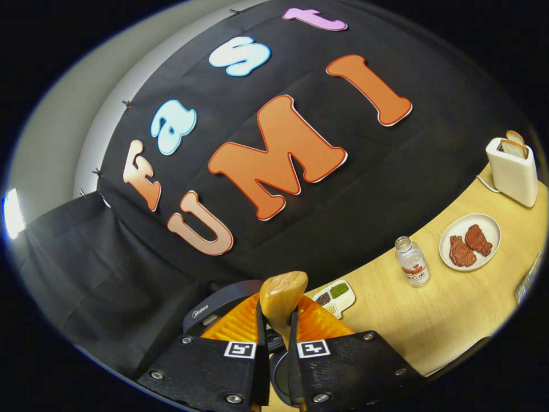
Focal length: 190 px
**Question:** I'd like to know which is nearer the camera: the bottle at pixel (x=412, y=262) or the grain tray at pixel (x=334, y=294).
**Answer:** The nearer one is the bottle.

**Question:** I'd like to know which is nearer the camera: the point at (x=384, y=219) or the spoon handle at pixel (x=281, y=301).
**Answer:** The nearer one is the spoon handle at pixel (x=281, y=301).

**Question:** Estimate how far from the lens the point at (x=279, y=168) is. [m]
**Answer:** I'd estimate 0.532 m.

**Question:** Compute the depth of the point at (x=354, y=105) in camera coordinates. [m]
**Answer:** Estimated at 0.413 m.

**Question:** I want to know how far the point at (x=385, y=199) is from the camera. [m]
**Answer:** Around 0.503 m.

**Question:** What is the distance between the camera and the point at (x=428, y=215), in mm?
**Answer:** The camera is 480 mm from the point at (x=428, y=215).

